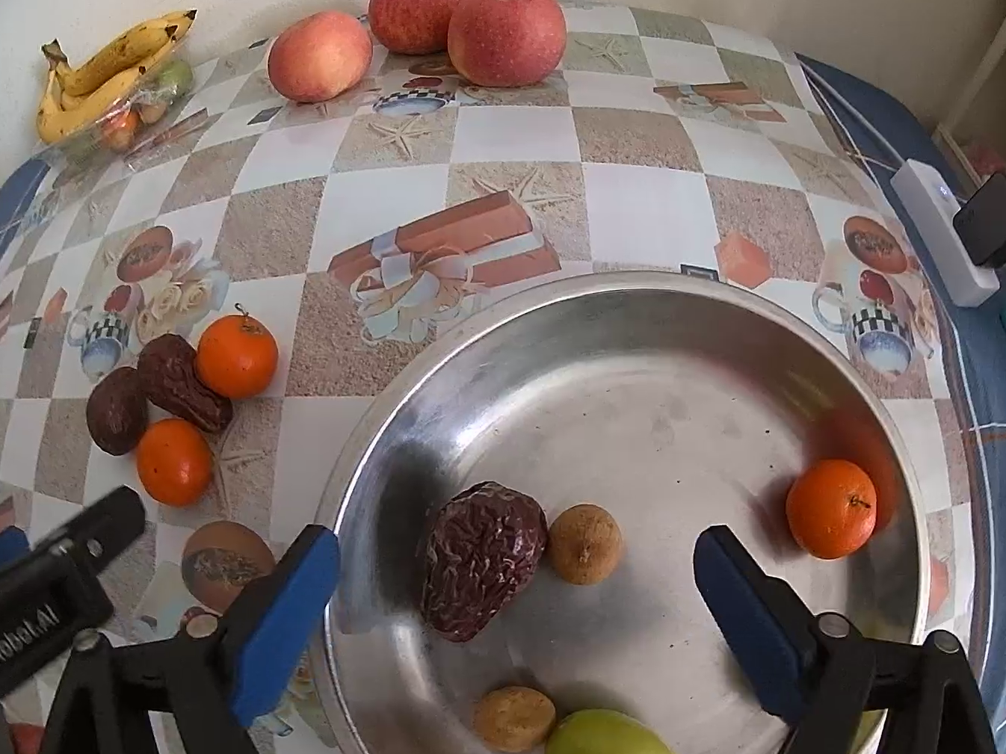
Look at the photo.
Cropping steadily from the left border, which object starts losing pixels first: the wrinkled dark red fruit at [483, 559] or the tangerine at [832, 508]?
A. the wrinkled dark red fruit
B. the tangerine
Answer: A. the wrinkled dark red fruit
If the tangerine at [832, 508] were slid straight toward the wrinkled dark red fruit at [483, 559], would it move left or right across the image?
A. right
B. left
Answer: B. left
